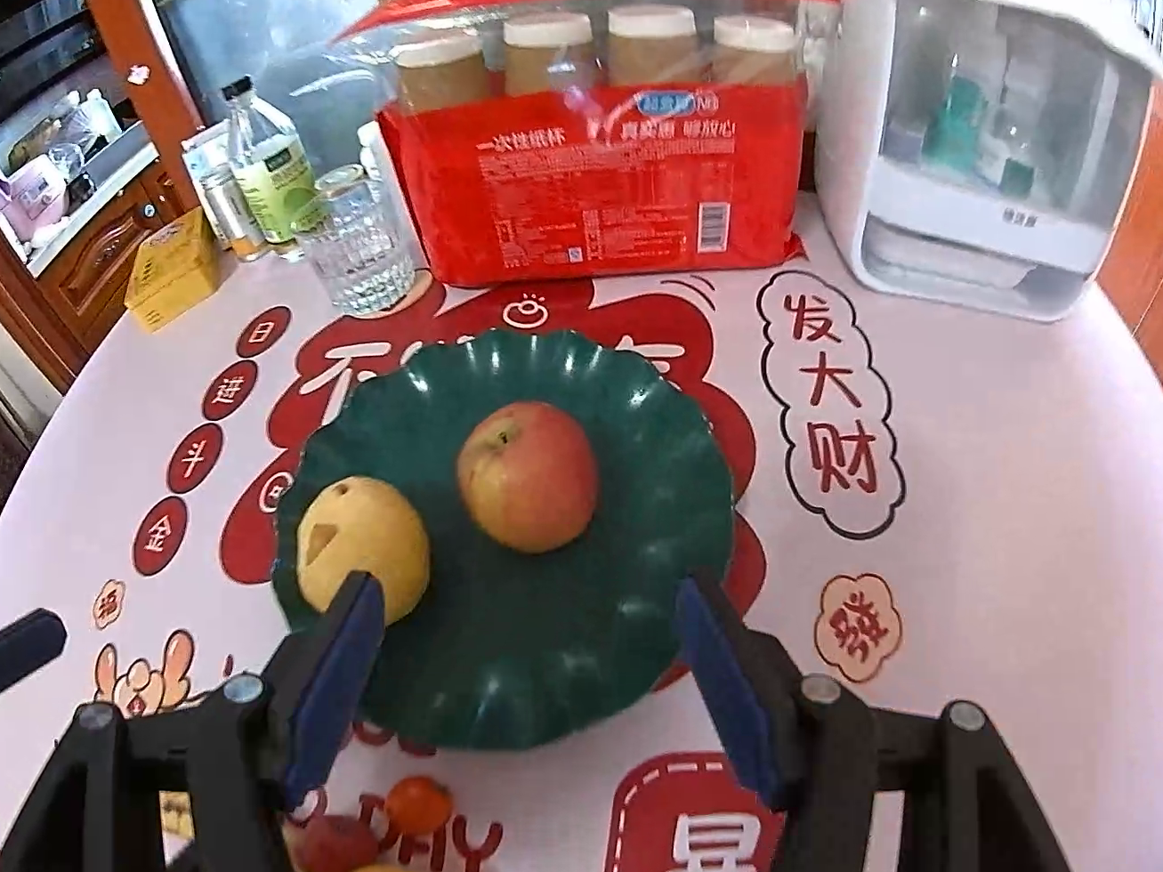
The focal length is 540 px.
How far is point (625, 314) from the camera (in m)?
0.367
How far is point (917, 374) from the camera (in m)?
0.296
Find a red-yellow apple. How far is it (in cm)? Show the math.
Location: (525, 464)
Edges: (496, 411), (562, 544)
Size in the image = √((562 - 496)² + (544 - 411)²) = 148 px
Physical size ≈ 6.8 cm
Distance = focal length × physical size / size in the image = 540 × 6.8 / 148 = 24.8 cm
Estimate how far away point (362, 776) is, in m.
0.213
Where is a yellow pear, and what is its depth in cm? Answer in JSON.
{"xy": [357, 525], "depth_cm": 22.6}
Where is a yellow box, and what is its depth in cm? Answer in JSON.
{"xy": [173, 272], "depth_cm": 46.1}
